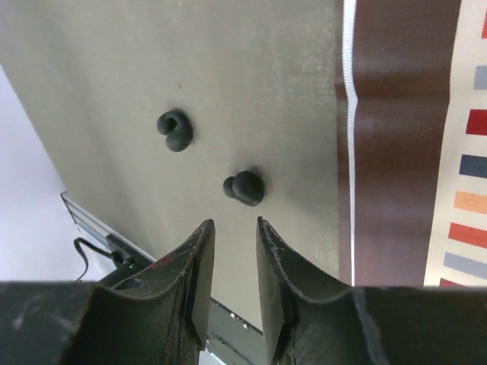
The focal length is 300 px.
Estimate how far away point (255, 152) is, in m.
0.16
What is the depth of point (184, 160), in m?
0.21
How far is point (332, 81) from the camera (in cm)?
11.4
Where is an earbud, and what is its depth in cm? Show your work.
Location: (173, 123)
Endpoints: (166, 112), (186, 147)
Size in the image = sqrt((186 - 166)^2 + (147 - 112)^2) = 40 px
Physical size ≈ 2.6 cm
Depth = focal length * physical size / size in the image = 300 * 2.6 / 40 = 19.5 cm
